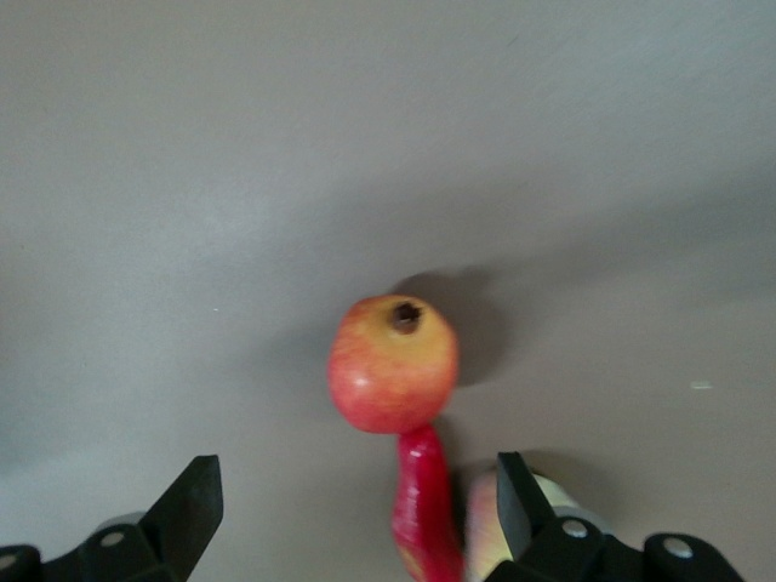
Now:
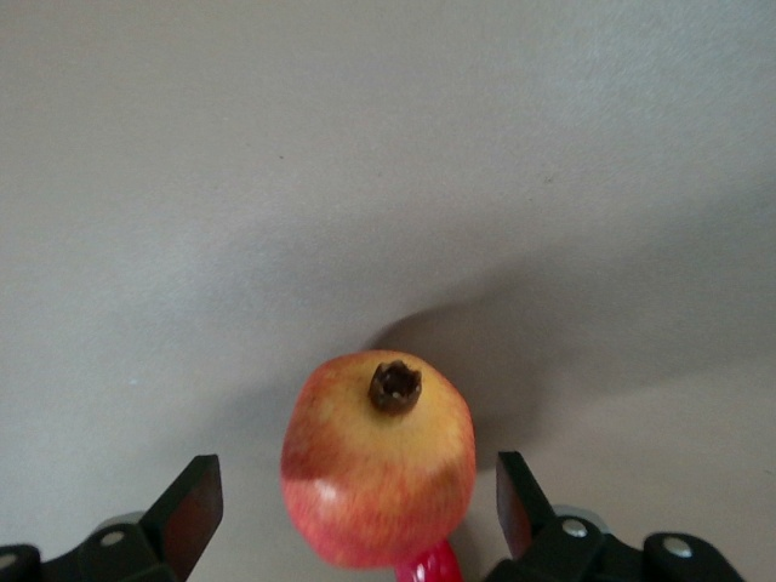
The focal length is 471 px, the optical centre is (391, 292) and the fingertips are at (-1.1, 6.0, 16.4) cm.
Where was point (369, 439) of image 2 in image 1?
[387, 347]
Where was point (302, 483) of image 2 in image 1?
[344, 372]
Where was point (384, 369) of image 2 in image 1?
[400, 305]
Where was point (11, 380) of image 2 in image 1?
[124, 303]
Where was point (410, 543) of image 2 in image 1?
[409, 415]
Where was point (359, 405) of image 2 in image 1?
[382, 326]
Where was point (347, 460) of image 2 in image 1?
[373, 359]
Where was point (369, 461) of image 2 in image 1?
[386, 360]
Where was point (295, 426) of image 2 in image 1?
[340, 337]
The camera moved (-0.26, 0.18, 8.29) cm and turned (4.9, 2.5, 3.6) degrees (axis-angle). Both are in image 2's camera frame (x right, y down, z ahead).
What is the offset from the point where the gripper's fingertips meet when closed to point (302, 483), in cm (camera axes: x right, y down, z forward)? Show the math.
Same point in image 1: (344, 372)
Lens distortion: small
Without the rotation = (344, 372) rotated by (-4.9, -2.5, -3.6) degrees = (329, 418)
Shift in y = 418 - 483 = -65 px
Pixels from centre = 418 - 292 = 126 px
Depth = (focal length × move down - pixels from centre × move ahead) / shift = (471 × 0.18 - 126 × 8.29) / (-65) = (84.78 - 1044.54) / (-65) = -959.76 / (-65) = 14.8 cm
Right of the camera = (x - centre x) × depth / focal length = (302 - 391) × 14.8 / 471 = -2.8 cm
Down from the camera = (y - centre y) × depth / focal length = (483 - 292) × 14.8 / 471 = 6.0 cm
From the fingertips = (right, down, depth) - fingertips = (-2.8, 6.0, 14.8) - (-1.1, 6.0, 16.4) = (-1.7, 0.0, -1.6) cm
Would closing now pinch that exact spot? yes
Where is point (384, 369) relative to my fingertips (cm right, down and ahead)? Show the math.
Same point in image 1: (400, 305)
Lens distortion: small
Without the rotation = (400, 305) rotated by (-4.9, -2.5, -3.6) degrees = (382, 346)
Shift in y = 346 - 369 = -23 px
Pixels from centre = 346 - 292 = 54 px
Depth = (focal length × move down - pixels from centre × move ahead) / shift = (471 × 0.18 - 54 × 8.29) / (-23) = (84.78 - 447.66) / (-23) = -362.88 / (-23) = 15.8 cm
Right of the camera = (x - centre x) × depth / focal length = (384 - 391) × 15.8 / 471 = -0.2 cm
Down from the camera = (y - centre y) × depth / focal length = (369 - 292) × 15.8 / 471 = 2.6 cm
From the fingertips = (right, down, depth) - fingertips = (-0.2, 2.6, 15.8) - (-1.1, 6.0, 16.4) = (0.9, -3.4, -0.6) cm
Would closing now pinch that exact spot? no
